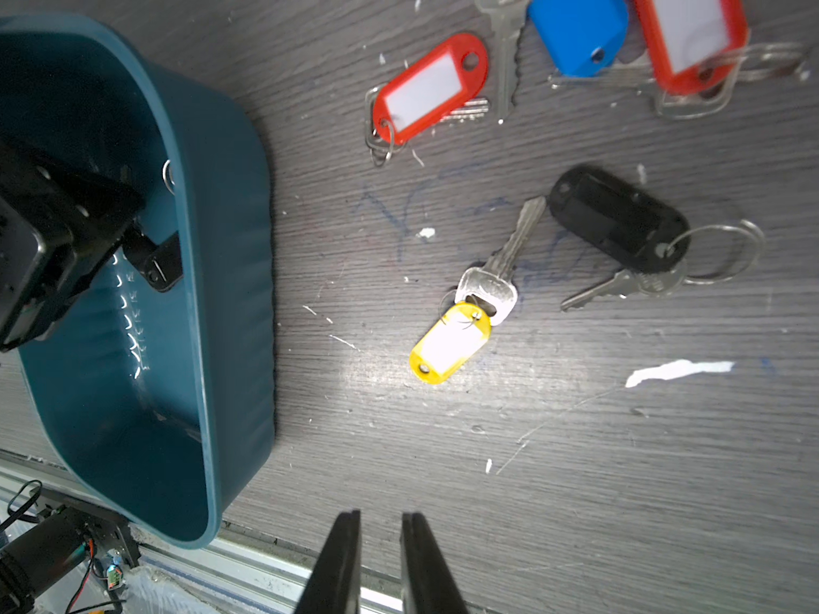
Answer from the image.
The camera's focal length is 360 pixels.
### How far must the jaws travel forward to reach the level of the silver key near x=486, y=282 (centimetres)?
about 8.8 cm

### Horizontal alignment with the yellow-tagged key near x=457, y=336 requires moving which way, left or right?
right

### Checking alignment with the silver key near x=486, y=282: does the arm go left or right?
right

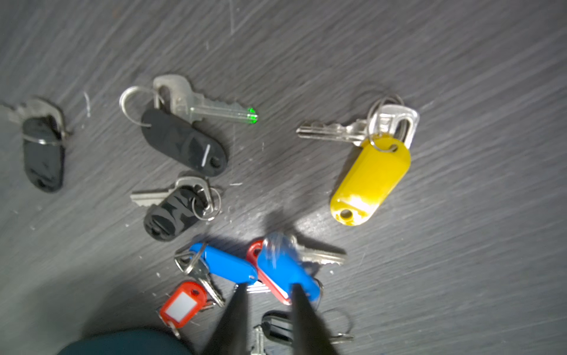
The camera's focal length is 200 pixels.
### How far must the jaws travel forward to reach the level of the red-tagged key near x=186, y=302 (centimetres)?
about 3.3 cm

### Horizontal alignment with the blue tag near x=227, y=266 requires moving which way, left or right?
left

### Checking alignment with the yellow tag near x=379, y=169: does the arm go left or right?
right

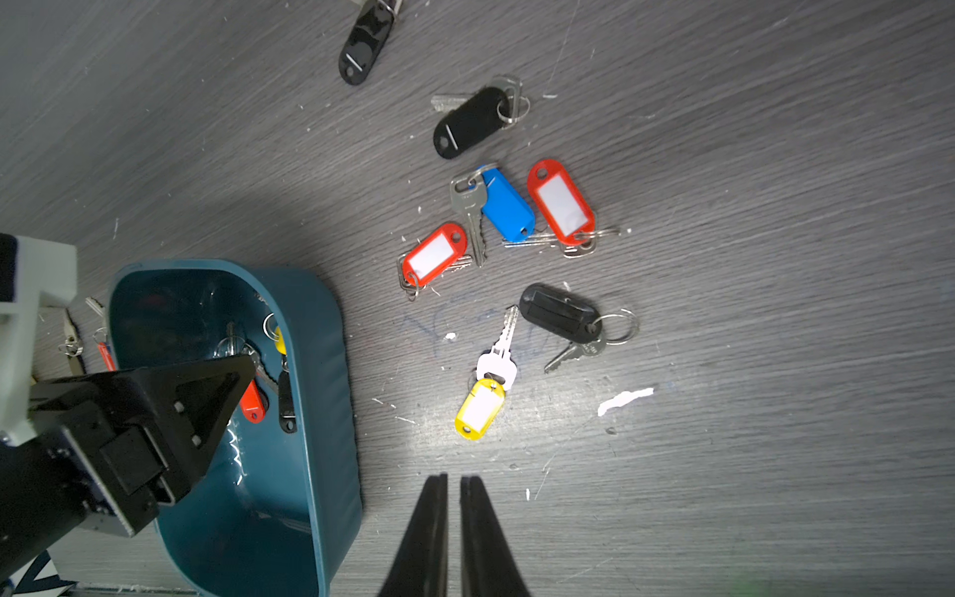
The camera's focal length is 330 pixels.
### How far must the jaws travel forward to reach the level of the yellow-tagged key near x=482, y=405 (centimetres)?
about 11.1 cm

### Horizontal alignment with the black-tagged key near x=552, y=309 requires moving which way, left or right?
right

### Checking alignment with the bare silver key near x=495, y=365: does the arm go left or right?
right

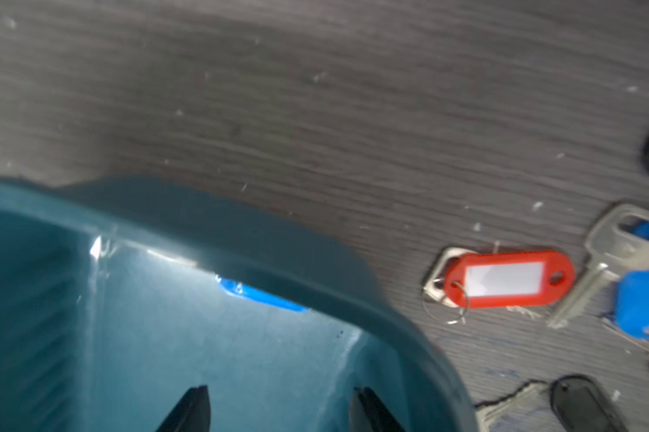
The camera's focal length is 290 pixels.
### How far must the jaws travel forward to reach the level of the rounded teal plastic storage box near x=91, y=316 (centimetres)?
about 5.2 cm

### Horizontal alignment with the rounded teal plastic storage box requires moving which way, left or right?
left

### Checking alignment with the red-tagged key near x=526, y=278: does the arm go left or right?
right

